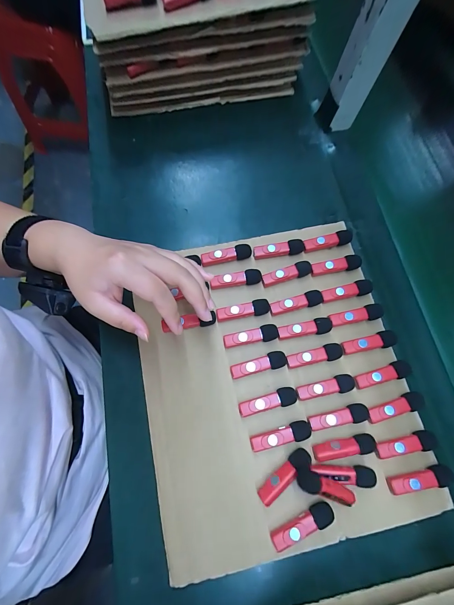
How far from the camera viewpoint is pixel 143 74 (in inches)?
15.16

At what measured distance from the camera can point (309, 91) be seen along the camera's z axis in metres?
0.436

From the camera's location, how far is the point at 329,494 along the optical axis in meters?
0.267

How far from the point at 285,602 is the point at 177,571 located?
109 mm

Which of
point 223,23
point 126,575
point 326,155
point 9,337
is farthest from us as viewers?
point 326,155

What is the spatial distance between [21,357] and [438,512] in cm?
44.2

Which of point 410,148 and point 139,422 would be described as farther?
point 410,148

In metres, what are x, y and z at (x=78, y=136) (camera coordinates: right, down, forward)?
(-0.616, -0.690, 1.139)

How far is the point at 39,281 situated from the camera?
297mm

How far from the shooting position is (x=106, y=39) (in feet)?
1.115

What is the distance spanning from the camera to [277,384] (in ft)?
1.054

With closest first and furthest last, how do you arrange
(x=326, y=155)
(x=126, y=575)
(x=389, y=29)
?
1. (x=126, y=575)
2. (x=389, y=29)
3. (x=326, y=155)

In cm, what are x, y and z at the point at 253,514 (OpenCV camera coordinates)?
(2.6, 21.2, 27.4)

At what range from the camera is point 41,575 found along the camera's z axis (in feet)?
1.067

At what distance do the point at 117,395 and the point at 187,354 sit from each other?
0.309 ft

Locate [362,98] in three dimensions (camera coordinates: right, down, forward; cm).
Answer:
(18.8, -28.3, 38.0)

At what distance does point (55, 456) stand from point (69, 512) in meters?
0.103

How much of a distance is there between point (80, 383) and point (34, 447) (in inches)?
4.09

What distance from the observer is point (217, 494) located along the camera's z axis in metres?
0.283

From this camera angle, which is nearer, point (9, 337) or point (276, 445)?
point (9, 337)

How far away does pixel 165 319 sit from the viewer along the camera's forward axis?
23.8cm

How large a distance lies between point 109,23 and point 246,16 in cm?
17.1
